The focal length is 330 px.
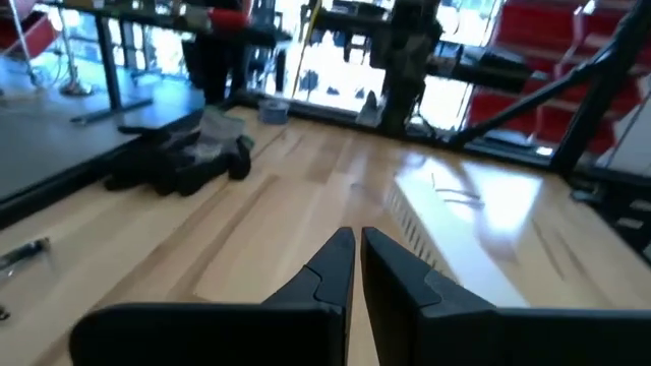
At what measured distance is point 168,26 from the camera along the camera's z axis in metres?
2.02

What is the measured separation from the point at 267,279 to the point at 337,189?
201 millimetres

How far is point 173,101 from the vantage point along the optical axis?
340.4 centimetres

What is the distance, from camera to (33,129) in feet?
8.10

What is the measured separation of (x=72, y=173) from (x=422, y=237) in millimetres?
421

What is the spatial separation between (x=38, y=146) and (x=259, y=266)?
275.0 centimetres

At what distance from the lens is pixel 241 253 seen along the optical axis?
1.125 ft

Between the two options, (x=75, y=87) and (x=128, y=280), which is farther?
(x=75, y=87)

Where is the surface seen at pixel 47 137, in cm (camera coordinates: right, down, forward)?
(-205.7, -35.6, 238.6)

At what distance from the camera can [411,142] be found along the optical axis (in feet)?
2.29

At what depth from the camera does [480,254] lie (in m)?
0.32

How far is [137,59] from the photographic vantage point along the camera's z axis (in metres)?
3.63

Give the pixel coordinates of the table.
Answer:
(296, 204)

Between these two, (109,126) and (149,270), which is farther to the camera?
(109,126)

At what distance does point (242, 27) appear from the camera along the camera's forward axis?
1938mm

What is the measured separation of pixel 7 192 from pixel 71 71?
3.76 metres

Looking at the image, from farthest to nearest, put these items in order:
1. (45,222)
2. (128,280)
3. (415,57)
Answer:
1. (415,57)
2. (45,222)
3. (128,280)

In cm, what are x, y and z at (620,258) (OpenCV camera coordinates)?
(37.7, 9.3, 42.1)
